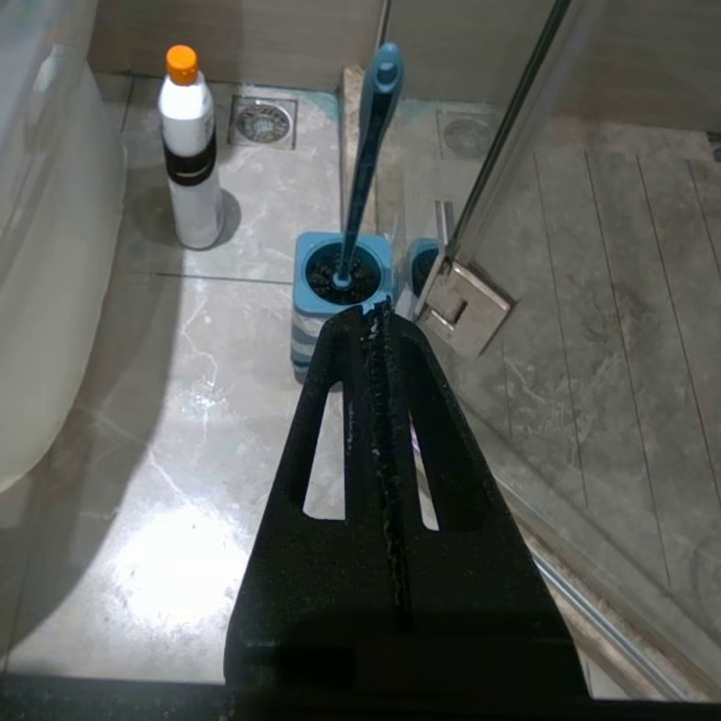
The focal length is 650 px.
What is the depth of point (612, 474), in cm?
70.2
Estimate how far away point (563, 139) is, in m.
0.334
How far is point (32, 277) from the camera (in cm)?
56.8
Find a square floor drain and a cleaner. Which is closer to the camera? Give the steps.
Square floor drain: at (260, 126), depth: about 93.8 cm
Cleaner: at (185, 103), depth: about 65.0 cm
Depths: 65.0 < 93.8
Closer: cleaner
